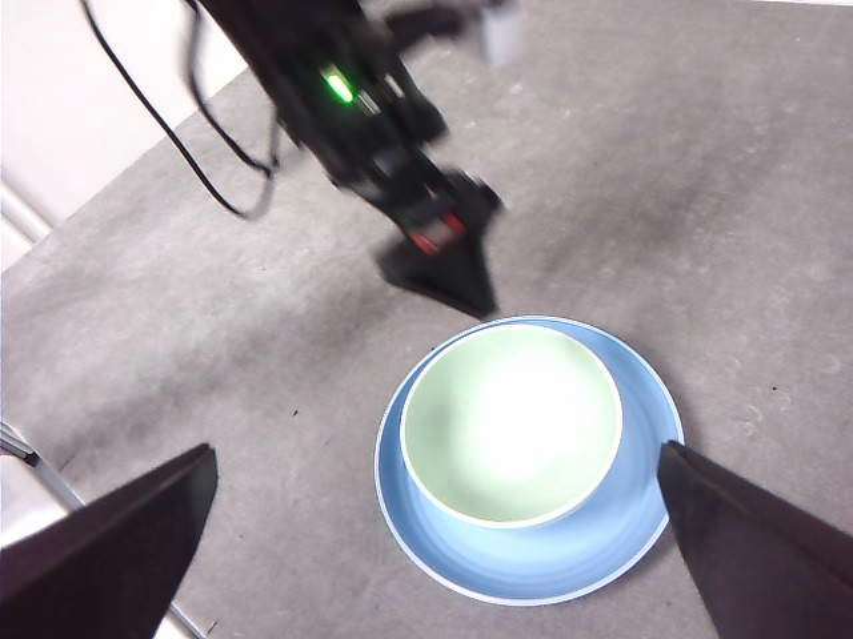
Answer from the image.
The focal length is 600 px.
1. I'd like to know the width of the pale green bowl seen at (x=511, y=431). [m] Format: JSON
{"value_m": 0.136}
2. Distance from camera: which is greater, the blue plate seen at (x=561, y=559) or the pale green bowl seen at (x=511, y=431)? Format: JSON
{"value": "pale green bowl"}
